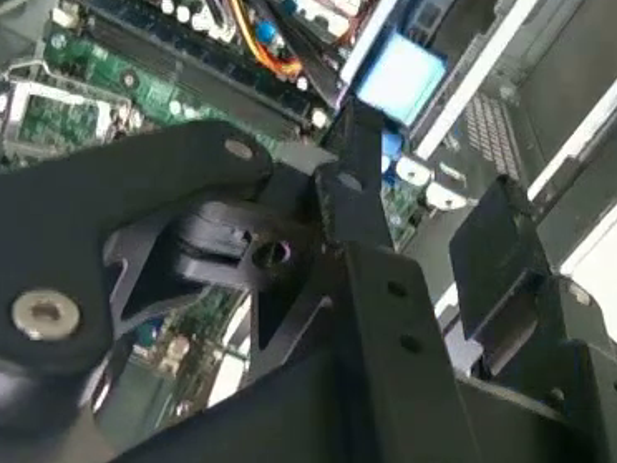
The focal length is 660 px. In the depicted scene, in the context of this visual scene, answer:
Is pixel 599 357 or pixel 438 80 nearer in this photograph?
pixel 599 357

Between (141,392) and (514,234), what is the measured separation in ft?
1.164

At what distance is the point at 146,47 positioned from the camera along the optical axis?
37.2 cm

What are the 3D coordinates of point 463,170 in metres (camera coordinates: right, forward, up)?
(0.063, 0.259, 0.025)

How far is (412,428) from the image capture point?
2.76 inches

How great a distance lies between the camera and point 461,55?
8.69 inches

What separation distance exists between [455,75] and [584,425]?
16.1 cm

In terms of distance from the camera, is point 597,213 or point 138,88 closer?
point 597,213

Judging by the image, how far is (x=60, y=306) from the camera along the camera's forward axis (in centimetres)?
7.3

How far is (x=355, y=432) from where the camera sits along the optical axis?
0.238 ft

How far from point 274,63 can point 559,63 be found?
14.7 cm

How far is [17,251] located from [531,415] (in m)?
0.068

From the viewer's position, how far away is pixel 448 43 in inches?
8.65

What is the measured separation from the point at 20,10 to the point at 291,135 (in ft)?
0.558

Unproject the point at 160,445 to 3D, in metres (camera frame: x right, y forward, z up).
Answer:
(-0.015, 0.068, -0.021)

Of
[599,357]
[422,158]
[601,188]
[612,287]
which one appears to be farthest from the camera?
[612,287]

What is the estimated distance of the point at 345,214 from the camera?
11.3cm

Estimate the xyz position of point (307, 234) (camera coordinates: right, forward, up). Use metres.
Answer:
(0.000, 0.114, -0.001)

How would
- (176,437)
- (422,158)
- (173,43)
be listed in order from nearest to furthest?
(176,437) → (422,158) → (173,43)

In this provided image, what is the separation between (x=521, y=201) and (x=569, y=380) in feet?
0.193

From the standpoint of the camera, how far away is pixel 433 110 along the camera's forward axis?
9.15 inches

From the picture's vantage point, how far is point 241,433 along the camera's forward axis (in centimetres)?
7.1

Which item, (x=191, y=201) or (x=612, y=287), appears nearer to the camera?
(x=191, y=201)
